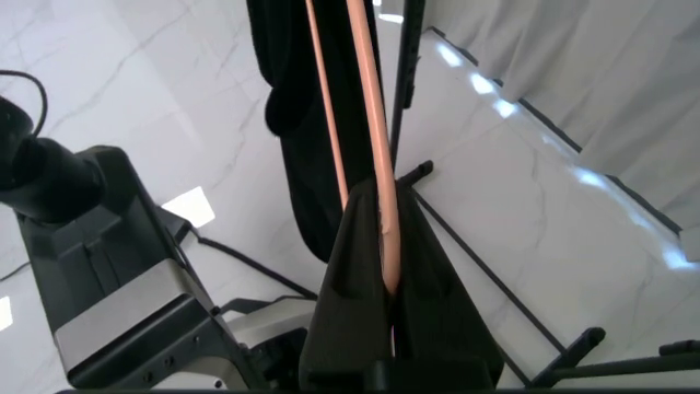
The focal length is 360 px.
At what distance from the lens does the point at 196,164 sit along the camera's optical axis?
1.342 metres

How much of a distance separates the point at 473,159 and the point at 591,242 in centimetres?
47.3

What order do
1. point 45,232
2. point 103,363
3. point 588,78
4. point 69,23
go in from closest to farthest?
point 103,363 → point 45,232 → point 588,78 → point 69,23

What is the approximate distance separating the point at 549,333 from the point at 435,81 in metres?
1.043

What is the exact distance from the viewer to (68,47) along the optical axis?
1664mm

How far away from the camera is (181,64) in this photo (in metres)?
1.594

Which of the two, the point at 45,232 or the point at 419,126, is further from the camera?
the point at 419,126

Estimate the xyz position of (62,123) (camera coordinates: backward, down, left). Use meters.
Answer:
(-1.450, -0.312, 1.180)

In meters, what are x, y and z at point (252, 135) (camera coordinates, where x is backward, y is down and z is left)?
(-1.410, -0.251, 0.381)

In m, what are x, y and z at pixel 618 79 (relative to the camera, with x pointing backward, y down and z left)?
(-1.104, -0.375, -0.849)

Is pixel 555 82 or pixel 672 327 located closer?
pixel 672 327

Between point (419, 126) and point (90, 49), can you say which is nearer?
point (419, 126)

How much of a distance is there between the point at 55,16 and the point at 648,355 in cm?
281.9

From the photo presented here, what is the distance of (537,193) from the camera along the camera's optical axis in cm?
125.2

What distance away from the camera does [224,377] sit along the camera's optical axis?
35.4 centimetres

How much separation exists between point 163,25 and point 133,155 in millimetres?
760

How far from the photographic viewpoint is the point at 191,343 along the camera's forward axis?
0.385m

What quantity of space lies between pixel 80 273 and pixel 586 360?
1.204 meters

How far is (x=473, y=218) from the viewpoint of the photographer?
1219 millimetres

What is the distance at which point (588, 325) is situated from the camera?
1.041 metres

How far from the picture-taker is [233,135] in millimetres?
1410

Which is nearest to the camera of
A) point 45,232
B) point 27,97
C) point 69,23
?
point 45,232

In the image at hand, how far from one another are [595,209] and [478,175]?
40.3cm
